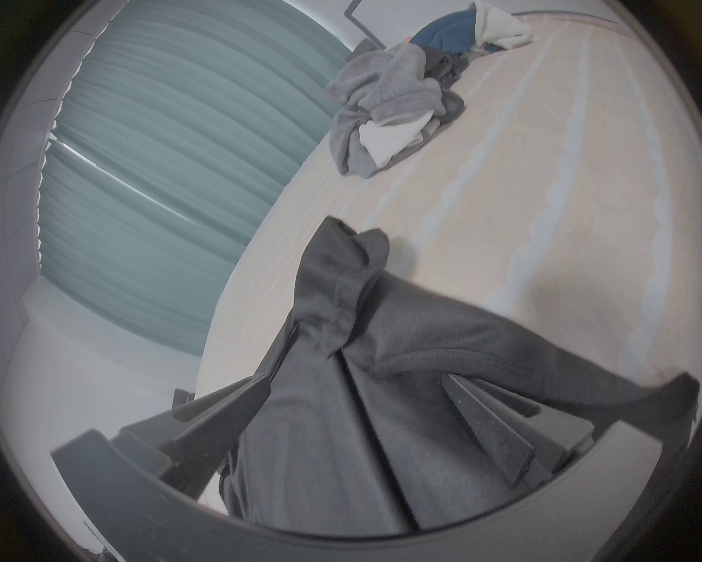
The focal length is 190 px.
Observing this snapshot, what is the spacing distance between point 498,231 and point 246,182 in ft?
4.91

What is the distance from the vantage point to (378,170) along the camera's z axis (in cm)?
23.9

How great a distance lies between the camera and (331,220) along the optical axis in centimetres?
13.0

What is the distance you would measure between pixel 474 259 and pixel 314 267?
0.10 meters

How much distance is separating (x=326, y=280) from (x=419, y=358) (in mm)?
77

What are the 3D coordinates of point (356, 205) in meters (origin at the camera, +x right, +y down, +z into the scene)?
(0.007, -0.100, 0.240)

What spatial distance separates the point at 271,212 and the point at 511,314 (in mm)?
1052

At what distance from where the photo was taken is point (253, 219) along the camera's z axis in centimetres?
131.5

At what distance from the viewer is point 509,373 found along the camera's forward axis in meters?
0.06

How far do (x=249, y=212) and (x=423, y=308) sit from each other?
59.72 inches

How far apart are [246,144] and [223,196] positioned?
1.319 feet

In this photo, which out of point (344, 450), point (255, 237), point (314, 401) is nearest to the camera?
point (344, 450)

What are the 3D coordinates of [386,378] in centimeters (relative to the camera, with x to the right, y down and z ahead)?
(2.2, 6.1, 11.1)

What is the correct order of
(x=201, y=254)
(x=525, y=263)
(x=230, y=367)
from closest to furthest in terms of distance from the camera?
(x=525, y=263), (x=230, y=367), (x=201, y=254)

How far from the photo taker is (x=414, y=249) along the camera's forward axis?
0.464 feet

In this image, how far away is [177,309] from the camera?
4.771ft

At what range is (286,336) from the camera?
208 mm

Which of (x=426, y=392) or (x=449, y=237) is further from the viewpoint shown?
(x=449, y=237)

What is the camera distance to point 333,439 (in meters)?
0.11

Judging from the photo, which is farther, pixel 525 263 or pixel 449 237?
pixel 449 237

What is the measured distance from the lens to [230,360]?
38.8 centimetres

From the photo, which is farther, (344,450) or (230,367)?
(230,367)

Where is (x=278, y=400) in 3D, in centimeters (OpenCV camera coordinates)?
(-8.0, 13.1, 18.0)
